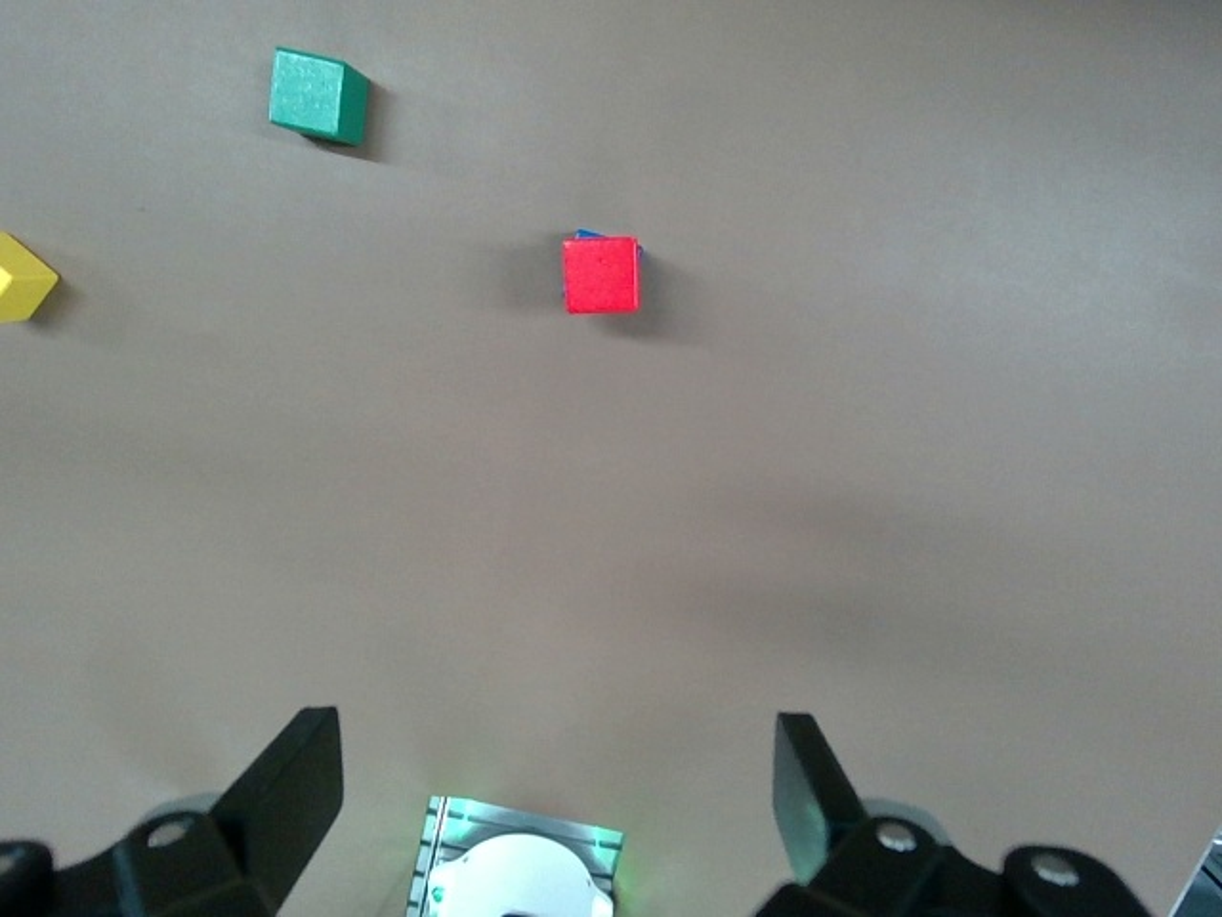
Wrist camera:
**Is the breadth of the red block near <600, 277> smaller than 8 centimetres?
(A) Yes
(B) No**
A

